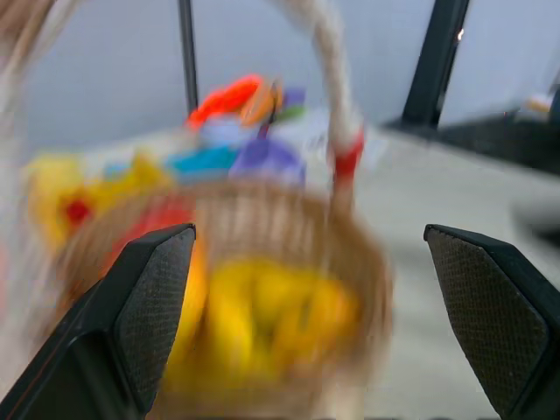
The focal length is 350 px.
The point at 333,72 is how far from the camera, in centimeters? Roughly 18.3 cm.
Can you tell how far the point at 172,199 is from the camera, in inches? It's about 10.4 in away.
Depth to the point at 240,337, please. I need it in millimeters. Depth: 170 mm.
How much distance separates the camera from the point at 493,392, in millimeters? Depth: 70 mm.
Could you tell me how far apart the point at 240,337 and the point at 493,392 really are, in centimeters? They're about 12.1 cm apart.
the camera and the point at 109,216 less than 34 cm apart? Yes
